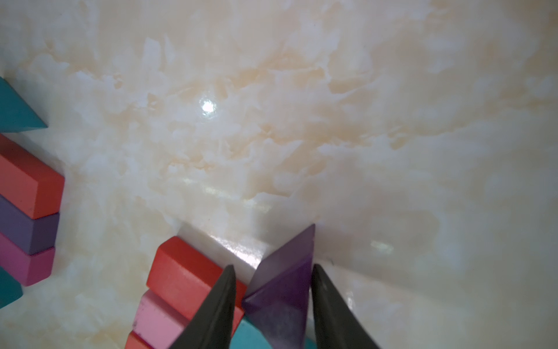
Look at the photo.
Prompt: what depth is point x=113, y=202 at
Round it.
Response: 14 centimeters

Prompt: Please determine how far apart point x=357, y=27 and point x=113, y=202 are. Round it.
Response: 18 centimeters

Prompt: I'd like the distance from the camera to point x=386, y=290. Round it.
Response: 10 centimeters

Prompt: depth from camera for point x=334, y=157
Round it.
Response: 10 centimeters

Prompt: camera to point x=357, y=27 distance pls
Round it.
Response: 9 centimeters

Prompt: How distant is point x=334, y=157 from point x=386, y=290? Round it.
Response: 7 centimeters

